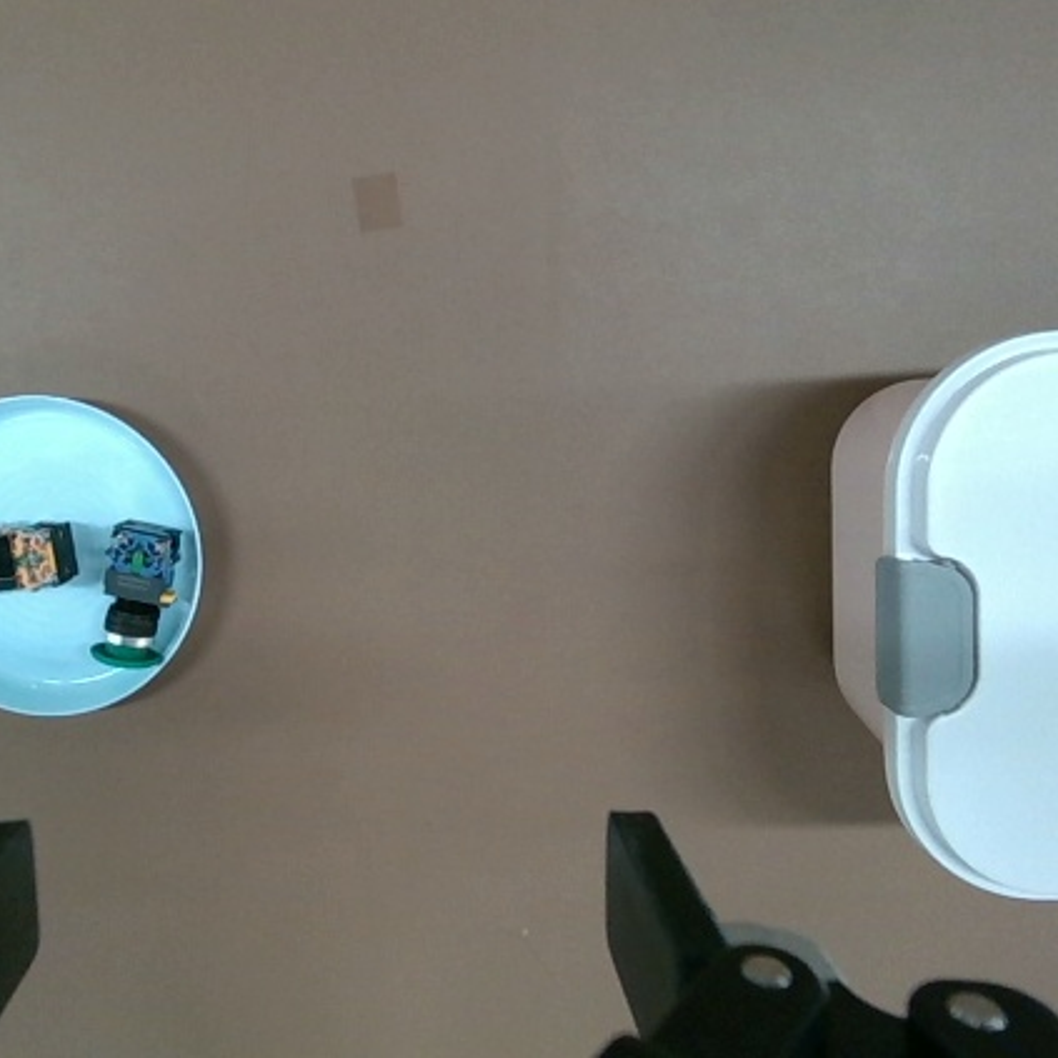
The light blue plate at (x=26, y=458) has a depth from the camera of five hundred fifty-eight millimetres.
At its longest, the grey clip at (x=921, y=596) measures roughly sixty-three millimetres.
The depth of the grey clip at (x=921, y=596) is three hundred eighty-three millimetres.
